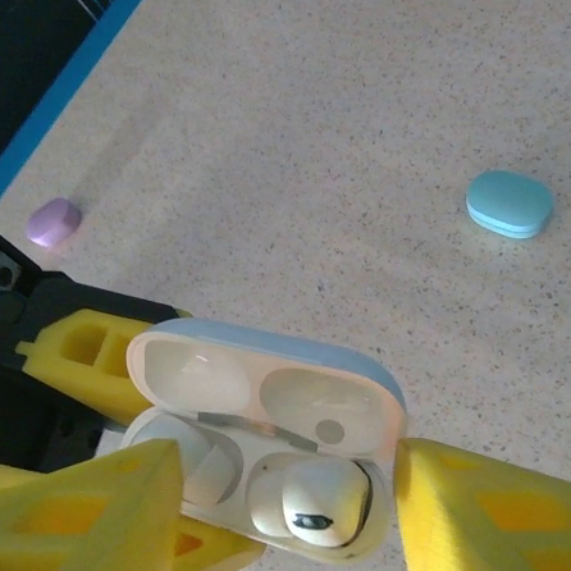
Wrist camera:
[request] Can you estimate how wide the pale blue oval case at pixel (510, 202) actually is?
A. 11.7 cm
B. 5.8 cm
C. 2.9 cm
[reply] B
[request] Would you mind estimating how wide the seated earbud at pixel (313, 499) is?
[reply] 1.4 cm.
[request] Depth comparison between the seated earbud at pixel (313, 499) and the pale blue oval case at pixel (510, 202): which is farther?
A. the pale blue oval case
B. the seated earbud
[reply] A
